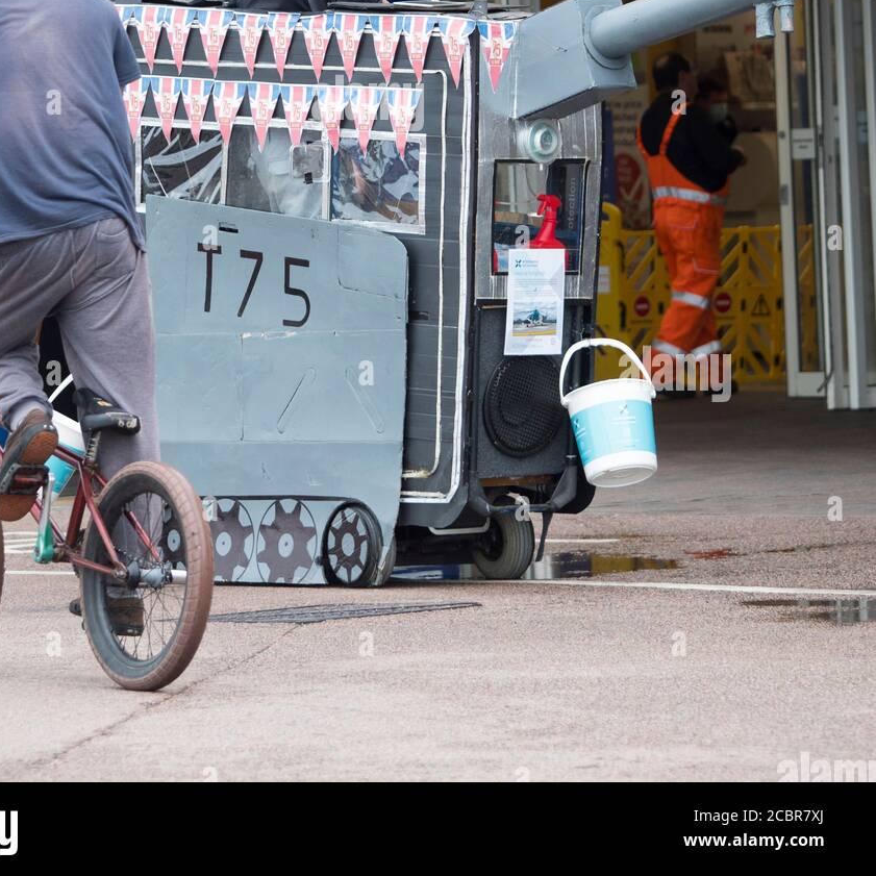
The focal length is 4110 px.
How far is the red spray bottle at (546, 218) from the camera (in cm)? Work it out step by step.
Edge pixels: (547, 194), (546, 249)
Real size ≈ 18.2 cm
Size in pixels = sqrt((547 - 546)^2 + (249 - 194)^2) = 55 px
Distance = focal length * real size / size in pixels = 4110 * 18.2 / 55 = 1360.0 cm
